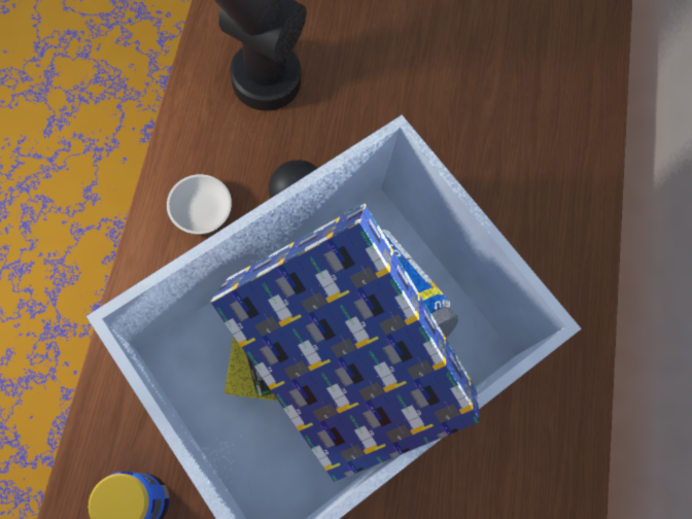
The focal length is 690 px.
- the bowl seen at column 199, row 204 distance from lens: 90.3 cm
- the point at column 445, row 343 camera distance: 66.3 cm
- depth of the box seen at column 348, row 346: 62.9 cm
